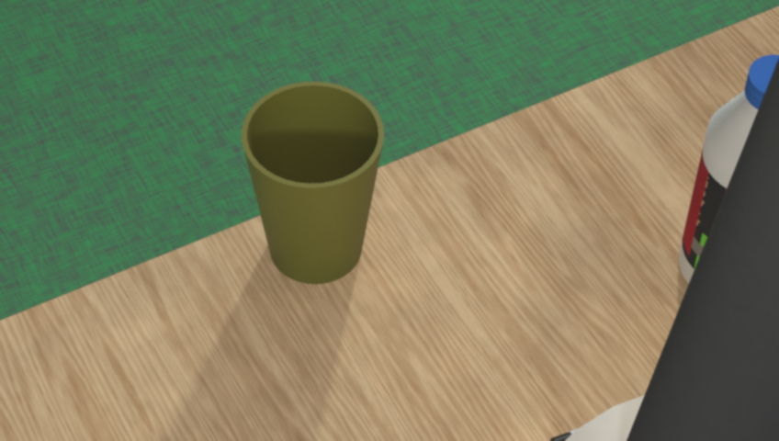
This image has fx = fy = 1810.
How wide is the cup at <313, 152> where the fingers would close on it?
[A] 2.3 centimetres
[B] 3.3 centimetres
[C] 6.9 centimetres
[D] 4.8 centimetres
[C] 6.9 centimetres
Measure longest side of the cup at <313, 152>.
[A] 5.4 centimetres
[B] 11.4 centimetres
[B] 11.4 centimetres
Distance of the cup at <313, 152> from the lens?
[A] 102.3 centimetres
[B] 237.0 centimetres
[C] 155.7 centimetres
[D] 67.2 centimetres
[A] 102.3 centimetres
